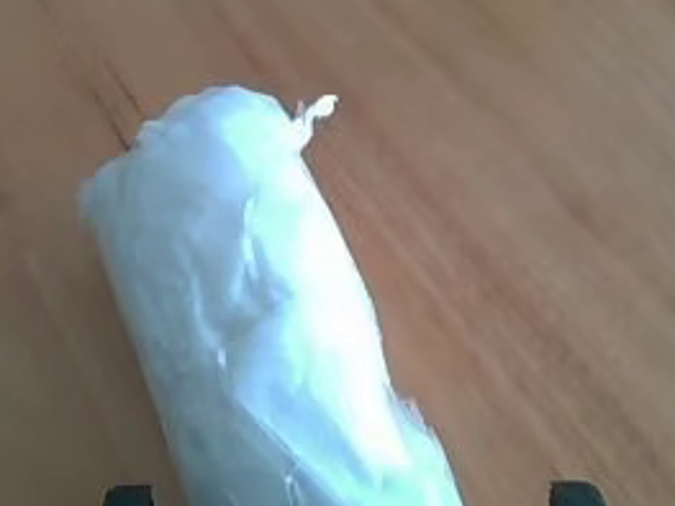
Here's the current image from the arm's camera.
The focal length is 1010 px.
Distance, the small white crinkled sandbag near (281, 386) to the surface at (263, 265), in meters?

0.022 meters

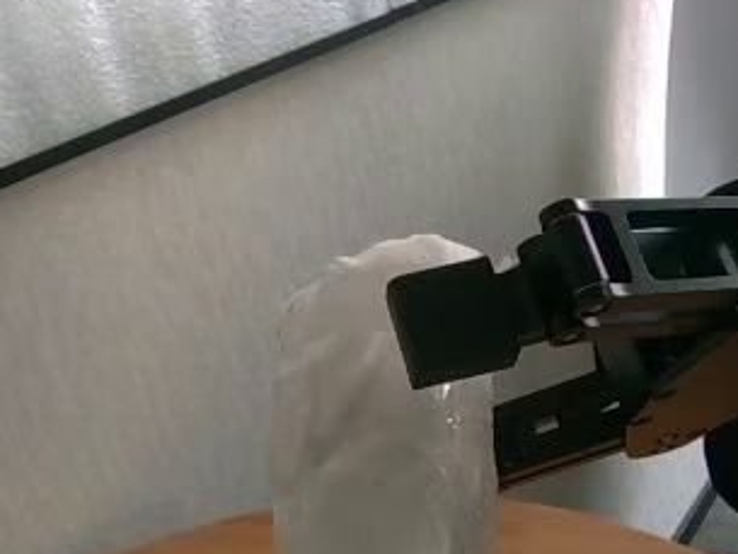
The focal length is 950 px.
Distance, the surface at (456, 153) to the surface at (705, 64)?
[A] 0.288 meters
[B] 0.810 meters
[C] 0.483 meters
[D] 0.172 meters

C

